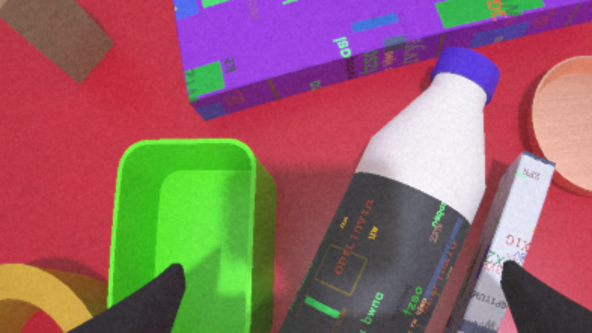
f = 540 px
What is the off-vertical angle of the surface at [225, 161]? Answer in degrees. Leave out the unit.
0
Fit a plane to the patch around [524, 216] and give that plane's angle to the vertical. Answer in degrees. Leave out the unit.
90
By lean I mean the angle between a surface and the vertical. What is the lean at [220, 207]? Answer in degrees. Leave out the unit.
90
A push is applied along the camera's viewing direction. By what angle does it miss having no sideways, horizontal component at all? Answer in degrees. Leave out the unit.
17
